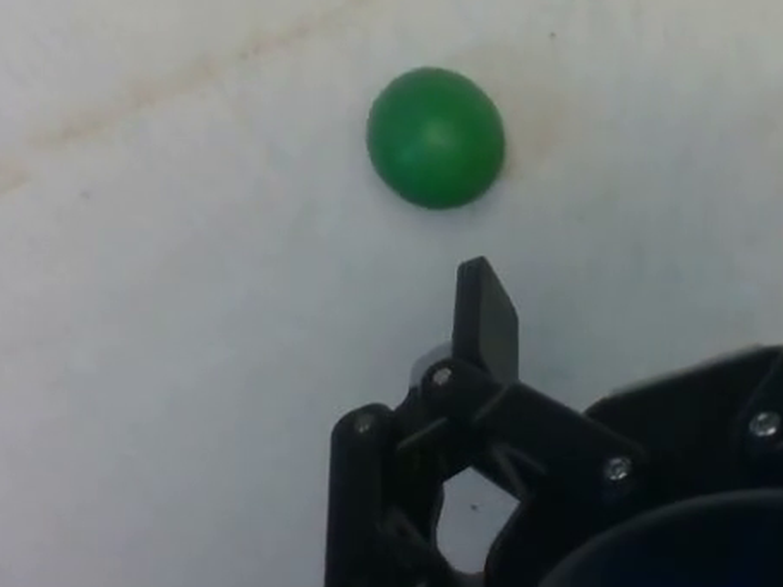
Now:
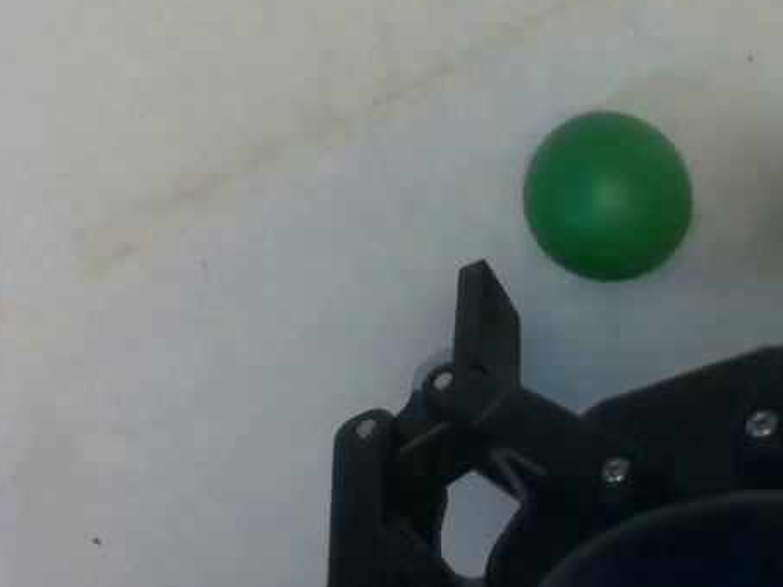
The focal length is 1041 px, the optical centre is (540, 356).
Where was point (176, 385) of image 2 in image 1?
[55, 307]
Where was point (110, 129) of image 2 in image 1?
[6, 72]
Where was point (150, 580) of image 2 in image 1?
[24, 495]
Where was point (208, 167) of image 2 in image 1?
[93, 108]
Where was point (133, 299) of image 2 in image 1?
[19, 227]
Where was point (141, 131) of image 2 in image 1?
[34, 74]
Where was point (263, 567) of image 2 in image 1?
[132, 481]
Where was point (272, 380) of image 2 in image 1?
[144, 303]
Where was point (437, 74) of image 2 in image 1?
[296, 35]
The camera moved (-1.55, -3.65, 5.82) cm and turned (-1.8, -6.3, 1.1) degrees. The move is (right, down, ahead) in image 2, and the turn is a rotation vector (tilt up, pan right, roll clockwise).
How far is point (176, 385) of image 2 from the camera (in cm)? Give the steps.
Same point in image 1: (55, 307)
Lens distortion: small
With the camera's turn undone = (55, 307) rotated by (1.8, 6.3, -1.1) degrees = (186, 285)
Shift in y = 285 − 385 = -100 px
Pixels from centre = 285 − 356 = -71 px
Depth = (focal length × move down − pixels from centre × move ahead) ÷ shift = (1041 × (-3.65) − (-71) × 5.82) ÷ (-100) = (-3799.65 − (-413.22)) ÷ (-100) = -3386.43 ÷ (-100) = 33.9 cm
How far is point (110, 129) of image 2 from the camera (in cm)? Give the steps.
Same point in image 1: (6, 72)
Lens distortion: small
With the camera's turn undone = (6, 72) rotated by (1.8, 6.3, -1.1) degrees = (134, 60)
Shift in y = 60 − 129 = -69 px
Pixels from centre = 60 − 356 = -296 px
Depth = (focal length × move down − pixels from centre × move ahead) ÷ shift = (1041 × (-3.65) − (-296) × 5.82) ÷ (-69) = (-3799.65 − (-1722.72)) ÷ (-69) = -2076.93 ÷ (-69) = 30.1 cm
